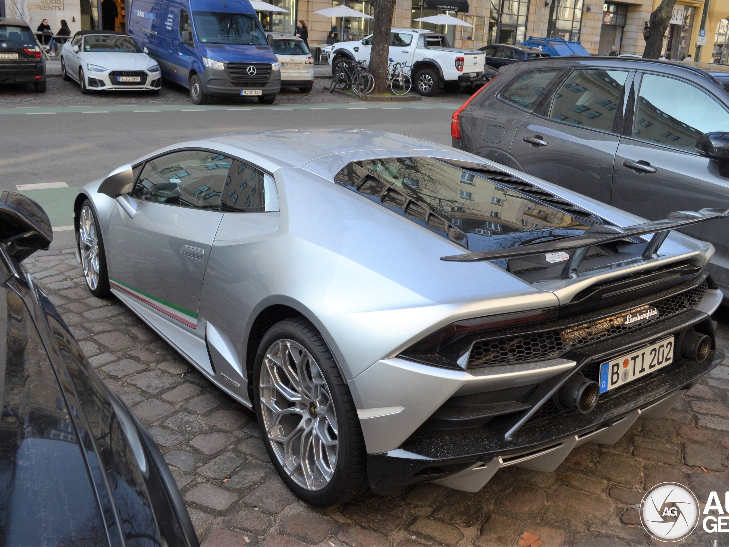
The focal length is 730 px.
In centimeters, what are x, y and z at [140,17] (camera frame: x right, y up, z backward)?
(-608, 694, -2003)

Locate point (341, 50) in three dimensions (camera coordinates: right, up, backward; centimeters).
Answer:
(-79, 758, -2491)

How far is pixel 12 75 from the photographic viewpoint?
1683 centimetres

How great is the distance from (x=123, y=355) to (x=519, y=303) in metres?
2.63

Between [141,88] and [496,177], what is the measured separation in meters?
15.5

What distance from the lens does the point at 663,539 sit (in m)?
2.79

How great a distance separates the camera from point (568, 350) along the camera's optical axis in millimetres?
2565

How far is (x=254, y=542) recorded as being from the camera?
8.82 ft

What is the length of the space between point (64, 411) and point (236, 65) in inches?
627

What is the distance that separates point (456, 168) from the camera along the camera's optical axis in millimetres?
3623

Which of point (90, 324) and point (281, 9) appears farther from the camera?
point (281, 9)

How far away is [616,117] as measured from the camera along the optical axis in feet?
17.0

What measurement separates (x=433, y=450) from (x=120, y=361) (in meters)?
2.34

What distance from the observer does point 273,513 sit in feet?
9.38

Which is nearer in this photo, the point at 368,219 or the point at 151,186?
the point at 368,219

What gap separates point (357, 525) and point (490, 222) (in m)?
1.32

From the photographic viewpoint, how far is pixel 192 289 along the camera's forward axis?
3.51 metres

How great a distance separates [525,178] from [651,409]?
136 cm

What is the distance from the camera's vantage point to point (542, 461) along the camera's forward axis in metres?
2.64

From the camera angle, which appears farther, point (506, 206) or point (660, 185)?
point (660, 185)

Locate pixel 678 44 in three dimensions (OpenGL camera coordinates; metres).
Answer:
(20.95, 15.28, -48.47)

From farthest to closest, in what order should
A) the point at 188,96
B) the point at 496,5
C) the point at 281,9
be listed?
the point at 496,5, the point at 281,9, the point at 188,96

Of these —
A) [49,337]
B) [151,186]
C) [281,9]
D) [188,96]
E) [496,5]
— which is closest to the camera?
[49,337]
